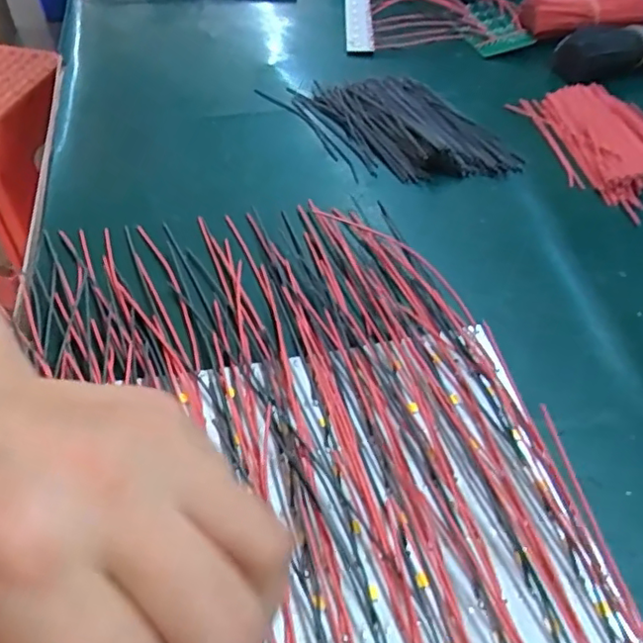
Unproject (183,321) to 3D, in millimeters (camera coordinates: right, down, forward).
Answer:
(-69, 0, 294)

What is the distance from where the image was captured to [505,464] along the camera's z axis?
24.3 cm

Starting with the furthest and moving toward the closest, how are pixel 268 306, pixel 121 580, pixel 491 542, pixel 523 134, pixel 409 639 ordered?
pixel 523 134 → pixel 268 306 → pixel 491 542 → pixel 409 639 → pixel 121 580

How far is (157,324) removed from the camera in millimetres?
289

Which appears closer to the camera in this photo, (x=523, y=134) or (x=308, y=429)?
(x=308, y=429)

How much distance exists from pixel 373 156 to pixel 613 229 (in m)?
0.159

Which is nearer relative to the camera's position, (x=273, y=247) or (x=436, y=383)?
(x=436, y=383)

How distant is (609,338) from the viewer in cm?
29.6

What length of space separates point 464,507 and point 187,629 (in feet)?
0.438

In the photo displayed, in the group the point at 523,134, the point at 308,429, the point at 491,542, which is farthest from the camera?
the point at 523,134

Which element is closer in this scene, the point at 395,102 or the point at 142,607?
the point at 142,607

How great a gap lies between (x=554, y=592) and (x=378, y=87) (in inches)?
14.12

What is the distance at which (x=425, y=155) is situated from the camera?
37.7 cm

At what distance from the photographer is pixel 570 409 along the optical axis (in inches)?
10.37

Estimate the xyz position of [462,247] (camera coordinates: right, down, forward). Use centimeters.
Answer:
(8.0, -4.2, 33.5)

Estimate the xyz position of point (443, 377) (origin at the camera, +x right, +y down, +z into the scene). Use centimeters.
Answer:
(5.6, 2.6, 27.0)

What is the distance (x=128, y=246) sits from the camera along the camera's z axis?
0.327m

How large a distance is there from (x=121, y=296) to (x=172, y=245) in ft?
0.154

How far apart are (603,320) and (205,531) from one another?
0.241 m

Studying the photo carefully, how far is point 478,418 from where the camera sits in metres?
0.257

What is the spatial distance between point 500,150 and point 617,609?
0.954 ft

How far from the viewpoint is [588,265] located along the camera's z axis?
1.073 ft

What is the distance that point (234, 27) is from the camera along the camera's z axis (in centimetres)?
54.9
